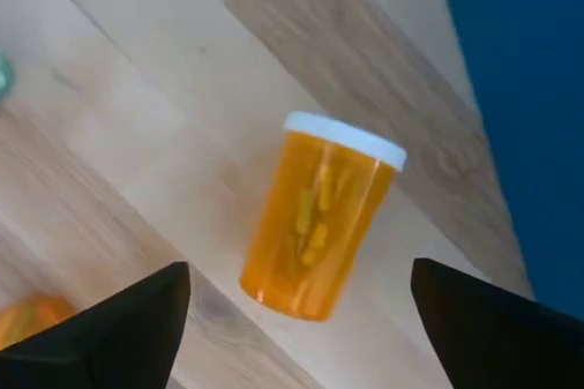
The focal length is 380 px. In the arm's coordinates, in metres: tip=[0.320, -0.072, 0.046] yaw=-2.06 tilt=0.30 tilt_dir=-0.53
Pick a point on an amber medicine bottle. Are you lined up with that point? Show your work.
Amber medicine bottle: at (321, 216)
Going straight down, the gripper lands at: (292, 262)
Gap right in the image ≈ 0.009 m
Gap up in the image ≈ 0.017 m
Image right, in the arm's axes = (cos(yaw), sin(yaw)) = (cos(-2.06), sin(-2.06)) = (-0.470, -0.883)
Image up, in the arm's axes = (-sin(yaw), cos(yaw)) = (0.883, -0.470)
Move = gap right · image right + gap up · image up = 0.009 · (-0.470, -0.883) + 0.017 · (0.883, -0.470) = (0.011, -0.016) m
New position = tip + move = (0.320, -0.072) + (0.011, -0.016) = (0.331, -0.088) m
Distance to move = √(0.011² + (-0.016)²) = 0.019 m
Lined up (within 0.02 m)? 0.019 < 0.02, so yes
